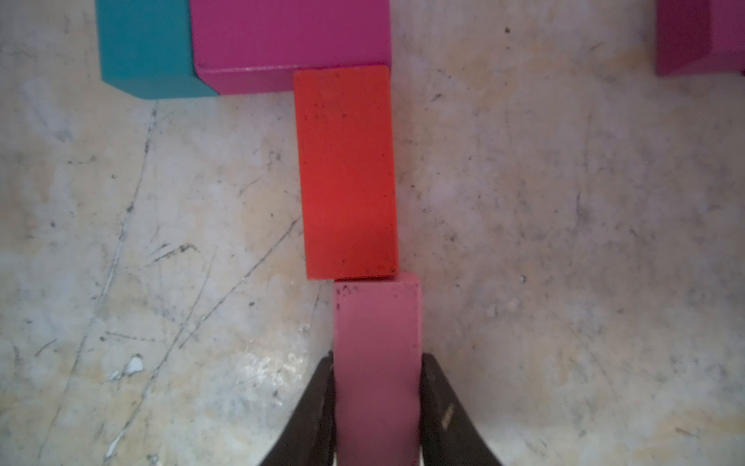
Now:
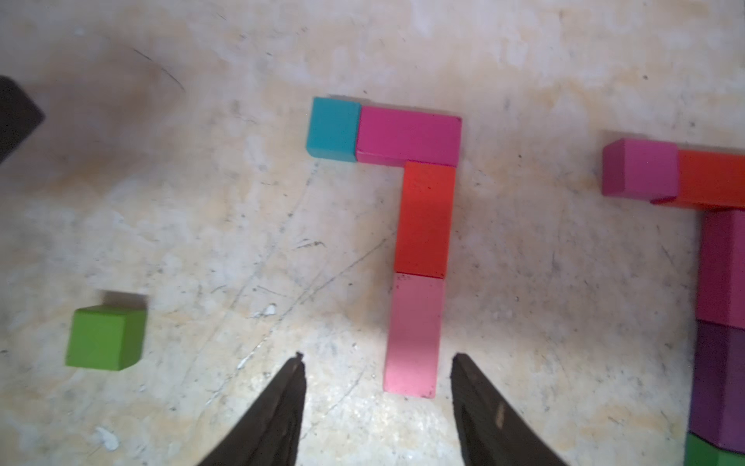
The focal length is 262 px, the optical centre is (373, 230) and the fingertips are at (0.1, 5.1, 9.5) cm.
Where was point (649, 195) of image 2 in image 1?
[739, 62]
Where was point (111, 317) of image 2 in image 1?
out of view
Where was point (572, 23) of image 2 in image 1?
out of view
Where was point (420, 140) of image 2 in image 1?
[312, 26]
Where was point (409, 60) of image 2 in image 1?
out of view
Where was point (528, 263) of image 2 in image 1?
[536, 218]
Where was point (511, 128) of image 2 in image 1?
out of view
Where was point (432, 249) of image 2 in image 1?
[368, 225]
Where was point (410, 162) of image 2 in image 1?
[301, 71]
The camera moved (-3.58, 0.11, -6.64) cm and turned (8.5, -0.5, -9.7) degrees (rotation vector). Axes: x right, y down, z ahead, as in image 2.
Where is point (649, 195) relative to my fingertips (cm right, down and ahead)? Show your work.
Same point in image 1: (739, 62)
Lens distortion: small, but non-square pixels can throw off triangulation
Depth by eye ~ 15.1 cm
Right of the camera = (x - centre x) * depth / focal length = (649 - 373) * 15.1 / 262 = 15.9 cm
Down from the camera = (y - centre y) * depth / focal length = (195 - 230) * 15.1 / 262 = -2.0 cm
Offset = (right, down, depth) - fingertips = (15.9, -2.0, 15.1) - (0.1, 5.1, 9.5) = (15.8, -7.1, 5.6) cm
Is that point where the fingertips would close? no
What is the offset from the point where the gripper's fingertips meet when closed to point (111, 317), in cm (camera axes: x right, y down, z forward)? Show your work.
Same point in image 1: out of view, so can't triangulate
Depth by eye ~ 14.7 cm
Right of the camera ~ -14.8 cm
Down from the camera ~ 4.6 cm
Offset = (right, down, depth) - fingertips = (-14.8, 4.6, 14.7) - (0.1, 5.1, 9.5) = (-14.9, -0.5, 5.2) cm
Is that point where the fingertips would close? no
